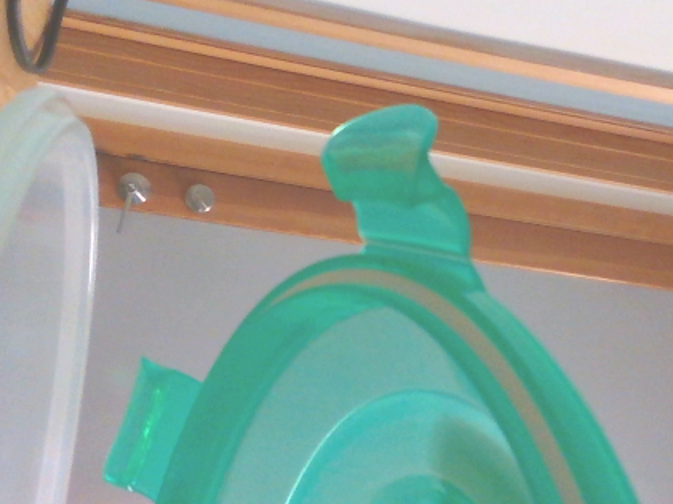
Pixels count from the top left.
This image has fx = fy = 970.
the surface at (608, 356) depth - 7 ft
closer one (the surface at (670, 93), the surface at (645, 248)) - The surface at (670, 93)
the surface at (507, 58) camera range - 3 ft
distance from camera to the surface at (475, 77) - 5 ft
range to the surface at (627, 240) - 7 ft
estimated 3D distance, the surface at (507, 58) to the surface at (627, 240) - 4 ft
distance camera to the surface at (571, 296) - 7 ft
